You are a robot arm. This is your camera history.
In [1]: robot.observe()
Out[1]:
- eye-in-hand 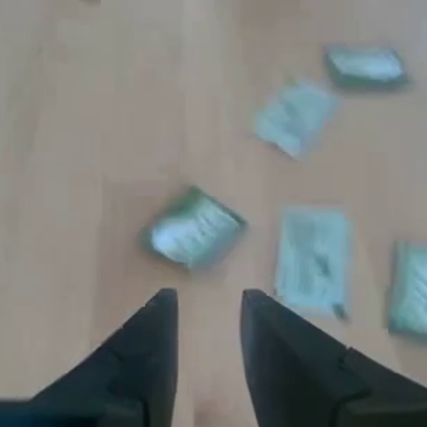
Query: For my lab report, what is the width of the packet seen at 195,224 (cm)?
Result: Somewhere near 4.0 centimetres.
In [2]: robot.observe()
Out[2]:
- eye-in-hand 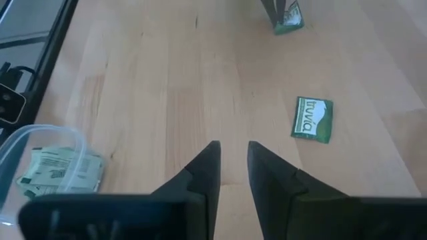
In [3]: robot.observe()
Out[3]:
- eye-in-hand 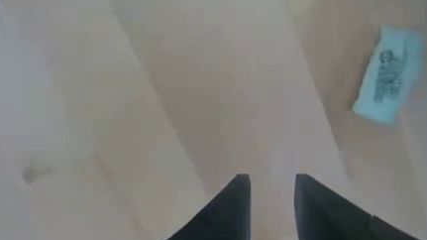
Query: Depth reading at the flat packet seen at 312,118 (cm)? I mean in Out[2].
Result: Somewhere near 23.2 centimetres.
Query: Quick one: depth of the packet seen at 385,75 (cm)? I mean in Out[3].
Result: That's 20.6 centimetres.
